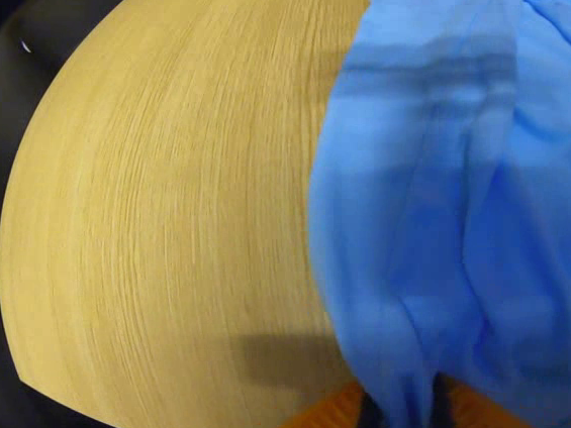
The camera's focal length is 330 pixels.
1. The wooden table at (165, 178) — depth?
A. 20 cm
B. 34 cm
A.
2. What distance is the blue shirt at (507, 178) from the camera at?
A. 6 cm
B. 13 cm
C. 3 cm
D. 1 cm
B.
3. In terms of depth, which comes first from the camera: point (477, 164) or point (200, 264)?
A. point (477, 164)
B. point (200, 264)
A.
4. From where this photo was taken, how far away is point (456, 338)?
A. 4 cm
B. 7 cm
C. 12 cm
C.
